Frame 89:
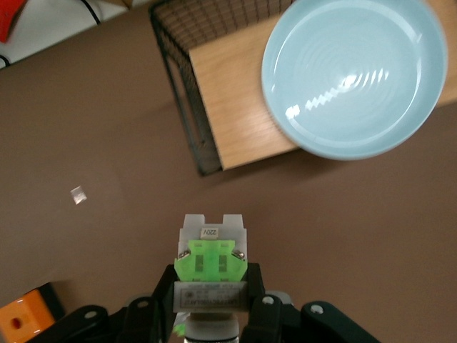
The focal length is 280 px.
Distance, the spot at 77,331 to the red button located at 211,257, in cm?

~6.3 cm

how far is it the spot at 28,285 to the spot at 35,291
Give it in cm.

~6.3 cm

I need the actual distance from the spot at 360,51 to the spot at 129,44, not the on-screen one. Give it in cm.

~39.9 cm

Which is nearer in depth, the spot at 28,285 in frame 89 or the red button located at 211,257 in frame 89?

the red button located at 211,257 in frame 89

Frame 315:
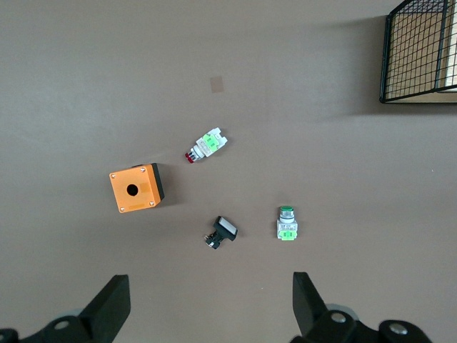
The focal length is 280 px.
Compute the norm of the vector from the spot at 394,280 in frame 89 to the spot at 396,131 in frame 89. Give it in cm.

~31.0 cm

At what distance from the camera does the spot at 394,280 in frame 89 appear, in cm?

~47.4 cm

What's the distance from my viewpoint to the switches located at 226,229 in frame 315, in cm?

~54.8 cm

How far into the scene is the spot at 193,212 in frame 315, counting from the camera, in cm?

~57.4 cm

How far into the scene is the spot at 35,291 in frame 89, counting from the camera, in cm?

~52.8 cm

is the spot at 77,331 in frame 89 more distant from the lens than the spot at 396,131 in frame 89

no

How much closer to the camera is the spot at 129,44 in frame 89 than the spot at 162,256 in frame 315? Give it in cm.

9.1 cm

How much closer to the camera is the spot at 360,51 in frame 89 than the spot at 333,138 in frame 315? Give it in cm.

24.2 cm

